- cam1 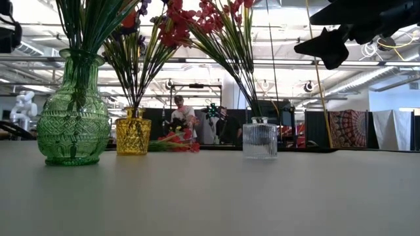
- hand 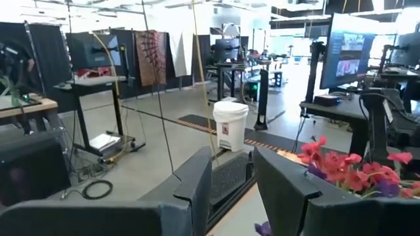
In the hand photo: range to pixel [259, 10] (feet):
15.3
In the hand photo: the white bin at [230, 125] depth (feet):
9.3
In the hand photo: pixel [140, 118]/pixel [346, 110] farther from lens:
pixel [140, 118]
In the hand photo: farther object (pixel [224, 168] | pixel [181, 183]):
pixel [224, 168]
